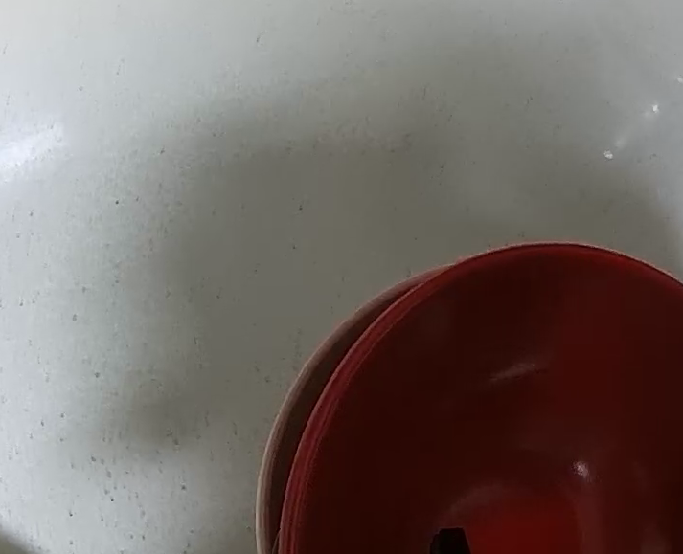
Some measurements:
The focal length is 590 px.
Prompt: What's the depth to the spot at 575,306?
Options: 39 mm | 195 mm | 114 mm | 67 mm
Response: 114 mm

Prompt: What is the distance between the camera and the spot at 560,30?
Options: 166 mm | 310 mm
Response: 310 mm

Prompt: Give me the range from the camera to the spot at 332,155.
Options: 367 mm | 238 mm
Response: 238 mm

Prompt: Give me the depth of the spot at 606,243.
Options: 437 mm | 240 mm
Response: 240 mm

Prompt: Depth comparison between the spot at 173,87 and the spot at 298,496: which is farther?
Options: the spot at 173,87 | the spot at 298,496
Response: the spot at 173,87

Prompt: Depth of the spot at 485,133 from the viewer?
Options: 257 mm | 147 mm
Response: 257 mm

